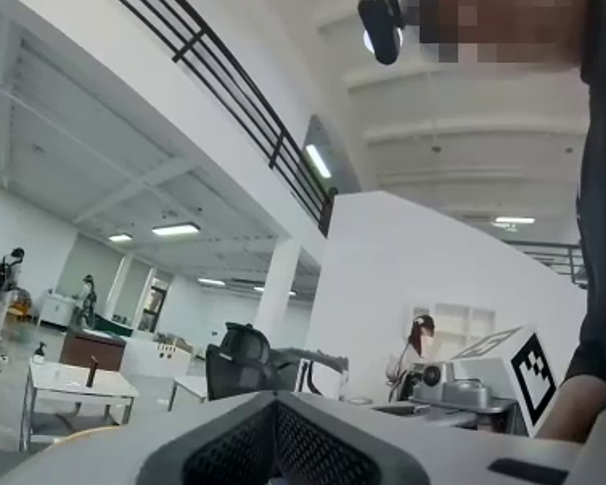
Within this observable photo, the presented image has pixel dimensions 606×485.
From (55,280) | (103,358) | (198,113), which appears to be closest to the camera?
(198,113)

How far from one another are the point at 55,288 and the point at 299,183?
5.94 meters

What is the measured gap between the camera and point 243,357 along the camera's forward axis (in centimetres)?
98.8

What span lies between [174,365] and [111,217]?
3.41 metres

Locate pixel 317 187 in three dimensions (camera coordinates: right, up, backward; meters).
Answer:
(0.246, 0.928, -4.060)

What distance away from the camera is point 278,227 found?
2.80m

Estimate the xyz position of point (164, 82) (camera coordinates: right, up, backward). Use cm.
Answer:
(-96.1, 120.6, -146.2)

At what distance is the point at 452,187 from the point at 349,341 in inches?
217.83

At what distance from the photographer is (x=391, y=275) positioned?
3.18m

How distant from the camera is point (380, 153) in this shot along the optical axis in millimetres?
5893

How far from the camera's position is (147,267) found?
5.39 m

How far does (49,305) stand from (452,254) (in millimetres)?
7787

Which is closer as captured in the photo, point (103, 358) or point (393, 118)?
point (103, 358)

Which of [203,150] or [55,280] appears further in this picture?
[55,280]

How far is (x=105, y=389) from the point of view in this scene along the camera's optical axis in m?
1.08

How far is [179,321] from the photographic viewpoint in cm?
517.1

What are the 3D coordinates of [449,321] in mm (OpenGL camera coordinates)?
(1679, -855, -2486)

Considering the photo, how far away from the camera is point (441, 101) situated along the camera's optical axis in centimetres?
429.4

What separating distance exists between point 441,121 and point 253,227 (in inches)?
177.10

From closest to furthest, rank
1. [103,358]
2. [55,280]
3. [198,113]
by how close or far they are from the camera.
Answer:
[198,113]
[103,358]
[55,280]

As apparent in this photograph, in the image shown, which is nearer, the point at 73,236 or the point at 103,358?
the point at 103,358

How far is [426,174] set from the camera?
6.09m

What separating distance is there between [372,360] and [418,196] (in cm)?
562.0
